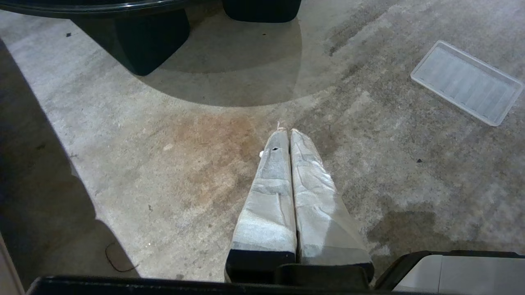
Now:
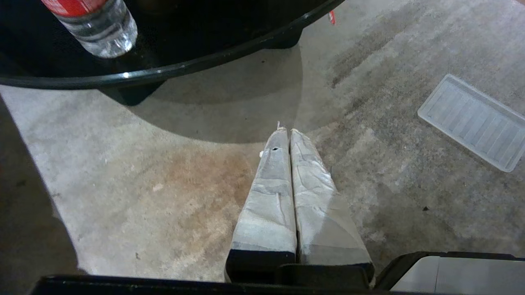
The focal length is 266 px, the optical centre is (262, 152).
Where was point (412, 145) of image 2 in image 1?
[406, 105]
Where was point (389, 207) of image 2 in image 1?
[385, 160]
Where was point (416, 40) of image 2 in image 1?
[408, 12]
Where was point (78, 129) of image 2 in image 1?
[92, 98]
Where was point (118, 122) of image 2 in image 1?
[130, 91]
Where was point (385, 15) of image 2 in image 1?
out of view
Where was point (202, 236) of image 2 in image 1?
[209, 189]
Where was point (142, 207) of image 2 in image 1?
[154, 165]
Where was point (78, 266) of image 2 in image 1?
[96, 217]
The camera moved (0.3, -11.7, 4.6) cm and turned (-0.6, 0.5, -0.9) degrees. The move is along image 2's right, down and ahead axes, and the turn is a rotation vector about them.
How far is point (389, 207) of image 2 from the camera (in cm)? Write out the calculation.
In image 1: (385, 160)
Lens distortion: small
Without the rotation = (385, 160) rotated by (0.6, -0.5, 0.9) degrees = (382, 159)
Parallax in y = 159 - 207 = -48 px
Pixels from centre = 159 - 152 = 7 px
Depth = (focal length * move down - pixels from centre * move ahead) / parallax = (266 * (-11.7) - 7 * 4.6) / (-48) = (-3112.2 - 32.2) / (-48) = -3144.4 / (-48) = 65.5 cm
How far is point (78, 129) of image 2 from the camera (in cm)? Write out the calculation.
In image 1: (92, 98)
Lens distortion: small
Without the rotation = (92, 98) rotated by (0.6, -0.5, 0.9) degrees = (89, 92)
Parallax in y = 92 - 129 = -37 px
Pixels from centre = 92 - 152 = -60 px
Depth = (focal length * move down - pixels from centre * move ahead) / parallax = (266 * (-11.7) - (-60) * 4.6) / (-37) = (-3112.2 - (-276)) / (-37) = -2836.2 / (-37) = 76.7 cm
